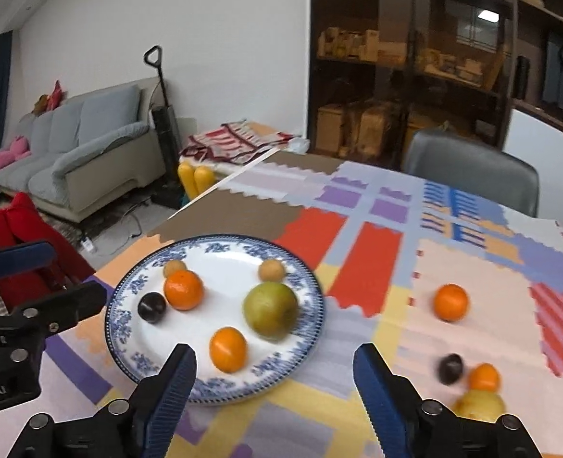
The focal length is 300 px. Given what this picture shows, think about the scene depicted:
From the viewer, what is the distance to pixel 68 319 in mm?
97

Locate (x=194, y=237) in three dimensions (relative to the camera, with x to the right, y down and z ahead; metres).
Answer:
(-0.107, 0.009, 0.359)

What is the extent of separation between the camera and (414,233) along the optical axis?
16.06 inches

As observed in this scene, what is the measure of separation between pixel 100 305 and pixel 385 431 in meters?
0.133

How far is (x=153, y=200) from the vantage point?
2.012 m

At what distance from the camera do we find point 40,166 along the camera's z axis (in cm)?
187.5

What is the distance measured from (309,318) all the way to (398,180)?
42.4 centimetres

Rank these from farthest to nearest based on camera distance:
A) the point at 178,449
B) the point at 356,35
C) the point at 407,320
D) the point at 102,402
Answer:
the point at 356,35, the point at 407,320, the point at 102,402, the point at 178,449

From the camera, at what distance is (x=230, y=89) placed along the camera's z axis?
166.7cm

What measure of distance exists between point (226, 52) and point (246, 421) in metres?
1.844

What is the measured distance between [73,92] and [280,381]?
3.326 meters

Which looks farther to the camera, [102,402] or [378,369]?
[102,402]

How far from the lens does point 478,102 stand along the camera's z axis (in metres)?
0.971

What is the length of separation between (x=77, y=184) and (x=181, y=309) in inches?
65.01

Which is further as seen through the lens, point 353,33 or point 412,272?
point 353,33

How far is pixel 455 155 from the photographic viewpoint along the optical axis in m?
0.594

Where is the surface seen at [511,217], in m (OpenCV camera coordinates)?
(0.483, -0.043, 0.487)

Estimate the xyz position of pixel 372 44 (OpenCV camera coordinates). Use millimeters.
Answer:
(381, -794, 1037)

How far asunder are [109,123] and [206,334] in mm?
2209

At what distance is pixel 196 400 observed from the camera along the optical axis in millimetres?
184

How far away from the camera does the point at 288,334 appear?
24.7 centimetres

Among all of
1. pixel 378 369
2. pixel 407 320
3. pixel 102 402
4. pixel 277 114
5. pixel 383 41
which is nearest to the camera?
pixel 378 369
